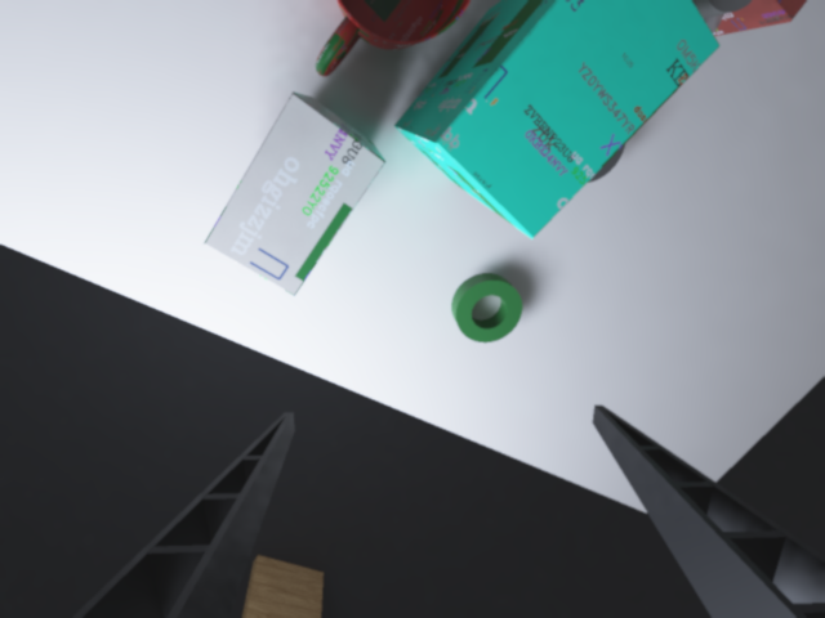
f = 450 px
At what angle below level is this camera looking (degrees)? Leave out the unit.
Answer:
65
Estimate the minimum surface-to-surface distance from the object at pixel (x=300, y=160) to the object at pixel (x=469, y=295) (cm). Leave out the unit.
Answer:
12.8
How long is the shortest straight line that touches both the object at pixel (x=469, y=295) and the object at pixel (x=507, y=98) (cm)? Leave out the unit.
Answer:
8.5
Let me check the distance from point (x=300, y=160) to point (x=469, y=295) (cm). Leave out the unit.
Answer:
20.1
